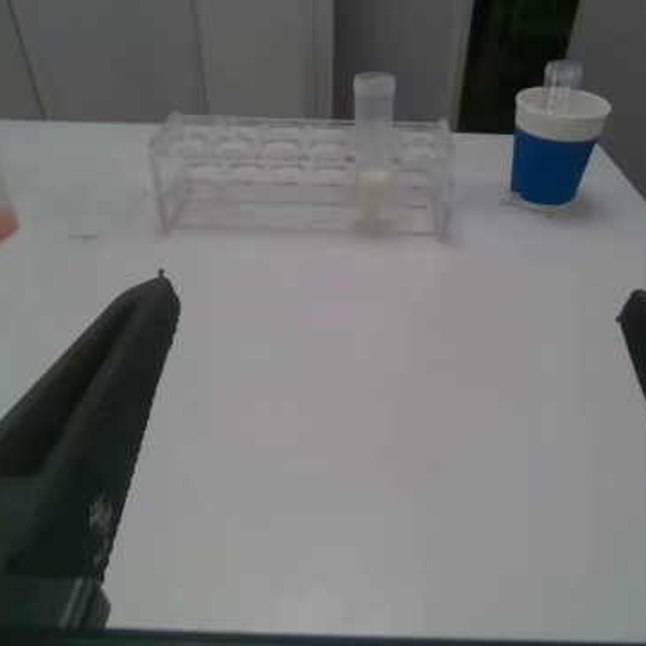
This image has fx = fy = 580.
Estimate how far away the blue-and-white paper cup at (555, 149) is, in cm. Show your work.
Physical span ≈ 6.5 cm
Edge pixels: (513, 146), (592, 153)
Span in pixels = √((592 − 513)² + (153 − 146)²) = 79 px
Distance from the camera = focal length × physical span / span in pixels = 580 × 6.5 / 79 = 47.7 cm
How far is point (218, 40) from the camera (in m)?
1.23
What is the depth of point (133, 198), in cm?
52.9
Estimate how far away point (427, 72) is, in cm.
118.7
